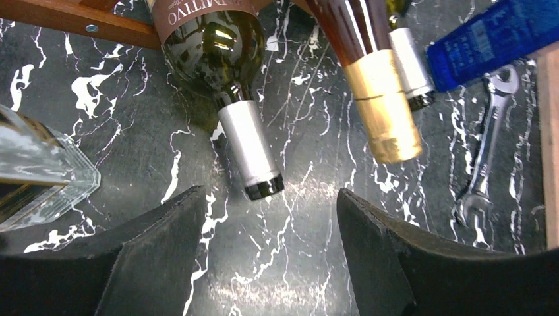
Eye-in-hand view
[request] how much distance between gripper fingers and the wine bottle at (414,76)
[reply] 17.0 cm
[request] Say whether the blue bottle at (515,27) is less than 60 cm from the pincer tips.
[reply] yes
